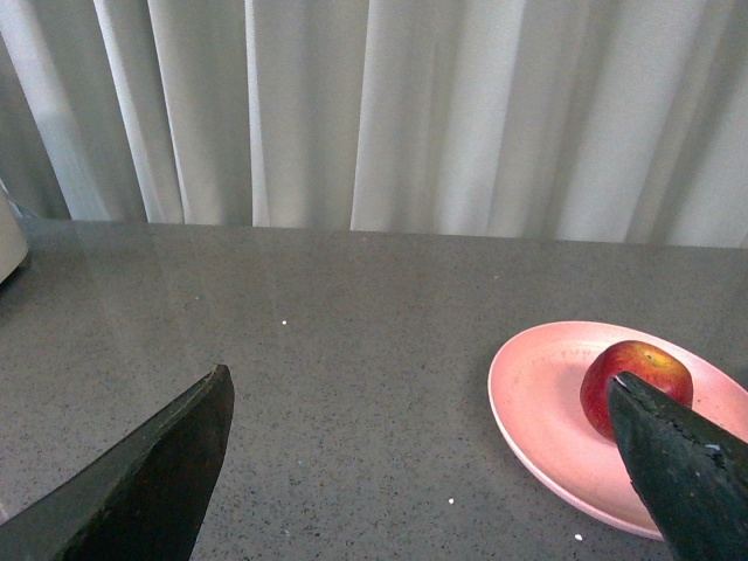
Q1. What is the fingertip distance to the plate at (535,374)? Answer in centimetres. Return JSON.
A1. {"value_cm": 38.4}

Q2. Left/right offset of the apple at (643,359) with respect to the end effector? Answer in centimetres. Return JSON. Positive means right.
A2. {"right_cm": 20.1}

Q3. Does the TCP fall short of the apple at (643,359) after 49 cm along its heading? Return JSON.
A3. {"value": false}

